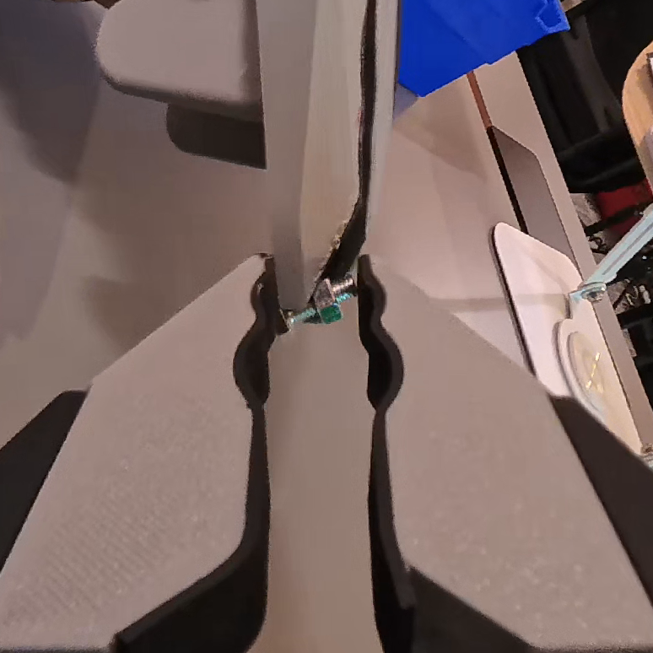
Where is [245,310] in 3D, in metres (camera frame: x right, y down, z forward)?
(-0.014, -0.003, 0.113)

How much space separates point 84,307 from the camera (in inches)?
8.04

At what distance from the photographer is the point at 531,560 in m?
0.072

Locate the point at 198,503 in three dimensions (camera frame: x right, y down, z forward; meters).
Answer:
(-0.015, 0.020, 0.078)

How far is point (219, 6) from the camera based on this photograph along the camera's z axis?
142 millimetres

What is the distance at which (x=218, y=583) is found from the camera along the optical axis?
0.069 metres

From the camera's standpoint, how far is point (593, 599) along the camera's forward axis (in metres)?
0.068

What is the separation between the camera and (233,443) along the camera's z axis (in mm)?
86

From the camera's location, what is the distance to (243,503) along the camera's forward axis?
3.07 inches

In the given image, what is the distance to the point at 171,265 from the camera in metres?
0.238

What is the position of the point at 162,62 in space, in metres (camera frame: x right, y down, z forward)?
(-0.035, -0.057, 0.145)

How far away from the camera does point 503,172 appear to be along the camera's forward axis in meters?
0.568
